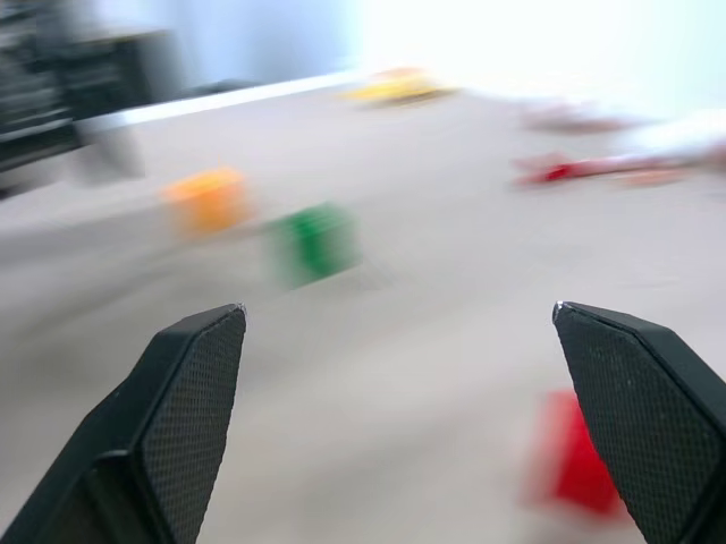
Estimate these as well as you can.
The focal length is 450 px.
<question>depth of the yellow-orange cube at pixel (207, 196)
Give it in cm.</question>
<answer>I'd say 36.3 cm.</answer>
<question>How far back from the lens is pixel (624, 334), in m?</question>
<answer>Roughly 0.076 m.</answer>
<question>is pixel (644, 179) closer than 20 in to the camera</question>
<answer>Yes</answer>
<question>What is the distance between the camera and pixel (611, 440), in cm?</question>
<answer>The camera is 7.9 cm from pixel (611, 440).</answer>
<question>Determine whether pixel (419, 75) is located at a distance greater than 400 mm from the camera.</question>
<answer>Yes</answer>
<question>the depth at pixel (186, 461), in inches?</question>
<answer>The camera is 2.7 in from pixel (186, 461).</answer>
